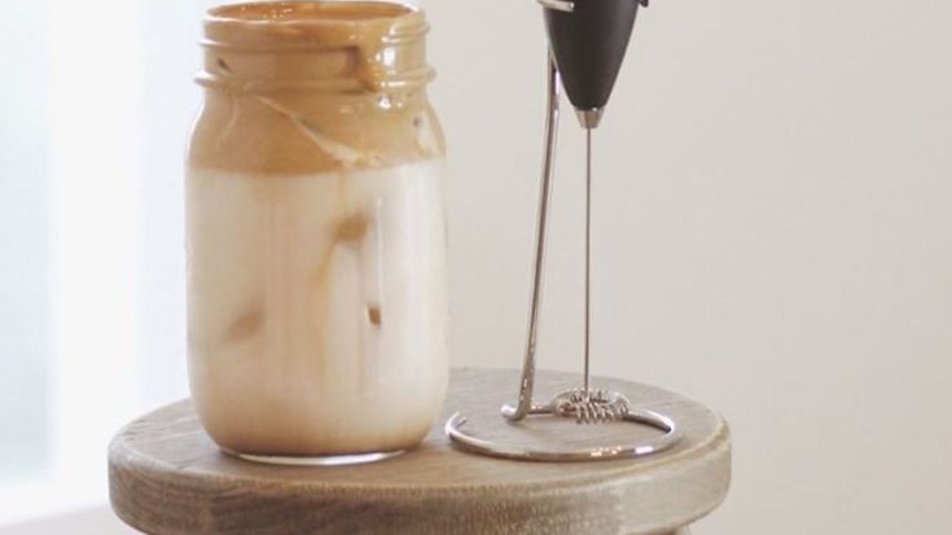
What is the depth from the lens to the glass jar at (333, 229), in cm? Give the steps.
Opposite edges: (318, 0), (315, 459)
Actual size across the view ≈ 12.5 cm
Size in pixels = √((318 − 315)² + (459 − 0)²) = 459 px
Focal length ≈ 4220 px
Depth = focal length × actual size ÷ size in pixels = 4220 × 12.5 ÷ 459 = 114.9 cm
